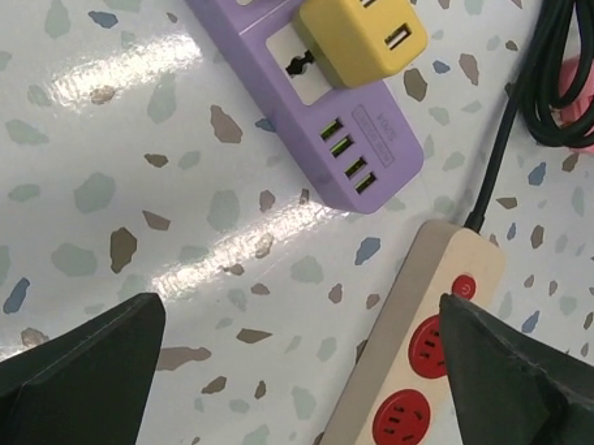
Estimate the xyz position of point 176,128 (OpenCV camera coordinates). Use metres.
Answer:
(-0.055, -0.043, 0.237)

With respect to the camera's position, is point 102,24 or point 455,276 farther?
point 455,276

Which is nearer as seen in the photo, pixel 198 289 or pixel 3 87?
pixel 3 87

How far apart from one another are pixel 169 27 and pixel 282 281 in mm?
134

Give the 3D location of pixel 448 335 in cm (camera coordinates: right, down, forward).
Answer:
(4.1, 3.0, 13.5)

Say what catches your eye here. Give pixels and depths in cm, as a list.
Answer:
- purple power strip (293,85): 22.2 cm

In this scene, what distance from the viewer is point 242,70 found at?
0.768ft

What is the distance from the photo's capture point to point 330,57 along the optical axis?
8.25 inches

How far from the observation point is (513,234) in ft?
1.071

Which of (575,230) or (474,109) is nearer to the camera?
(474,109)

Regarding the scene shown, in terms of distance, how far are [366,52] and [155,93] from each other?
0.326 ft

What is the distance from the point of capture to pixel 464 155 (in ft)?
0.991

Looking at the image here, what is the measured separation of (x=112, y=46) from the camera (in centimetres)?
22.2

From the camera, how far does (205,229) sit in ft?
0.816

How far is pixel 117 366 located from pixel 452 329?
0.271 feet

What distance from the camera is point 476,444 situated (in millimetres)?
112

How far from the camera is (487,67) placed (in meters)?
0.299
